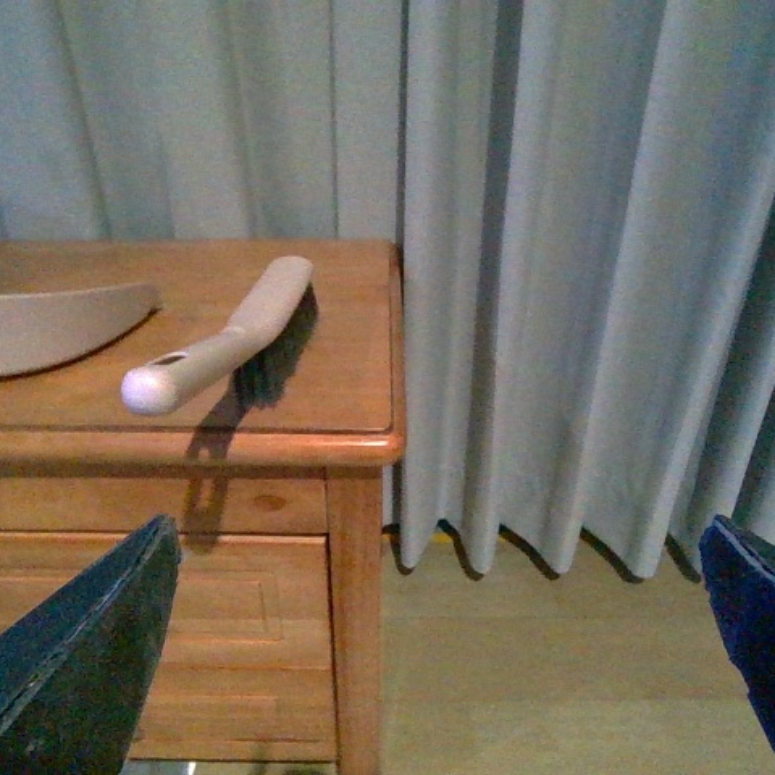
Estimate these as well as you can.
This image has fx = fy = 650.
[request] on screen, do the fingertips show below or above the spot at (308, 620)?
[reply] Above
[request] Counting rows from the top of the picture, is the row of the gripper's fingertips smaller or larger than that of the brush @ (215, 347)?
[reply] Larger
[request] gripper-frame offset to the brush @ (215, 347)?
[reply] Left: 10.3 centimetres, down: 8.9 centimetres, forward: 25.1 centimetres
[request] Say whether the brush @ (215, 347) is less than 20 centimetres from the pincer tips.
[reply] No
